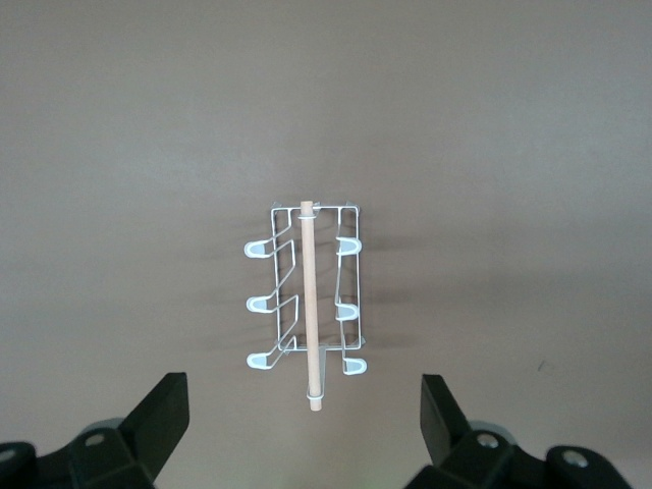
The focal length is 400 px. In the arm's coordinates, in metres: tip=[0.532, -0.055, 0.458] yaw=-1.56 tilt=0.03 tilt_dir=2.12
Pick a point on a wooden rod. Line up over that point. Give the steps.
Wooden rod: pixel (307, 204)
Where the gripper would land: (330, 258)
Offset right in the image ≈ -0.019 m
Offset up in the image ≈ 0.083 m
Image right, in the arm's axes = (cos(yaw), sin(yaw)) = (cos(-1.56), sin(-1.56)) = (0.011, -1.000)
Image up, in the arm's axes = (-sin(yaw), cos(yaw)) = (1.000, 0.011)
Move = offset right × image right + offset up × image up = -0.019 × (0.011, -1.000) + 0.083 × (1.000, 0.011) = (0.083, 0.020) m
Target = tip + move = (0.532, -0.055) + (0.083, 0.020) = (0.615, -0.035) m
Length of the move = √(0.083² + 0.020²) = 0.085 m
Lined up to begin with (within 0.02 m)? 0.085 ≥ 0.02, so no
